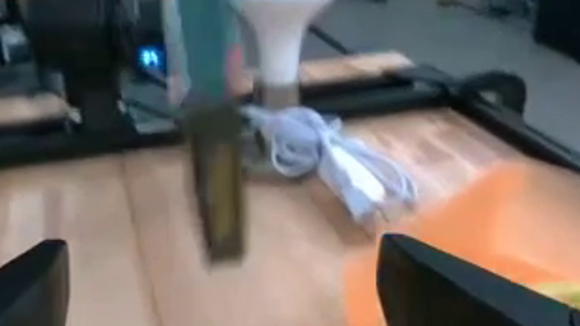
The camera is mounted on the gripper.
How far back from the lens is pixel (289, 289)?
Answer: 40.5cm
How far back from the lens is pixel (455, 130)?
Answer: 62.7cm
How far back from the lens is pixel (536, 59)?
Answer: 330.0cm
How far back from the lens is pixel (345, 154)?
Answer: 49.6cm
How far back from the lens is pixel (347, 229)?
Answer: 46.9cm
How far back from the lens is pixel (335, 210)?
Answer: 49.2cm
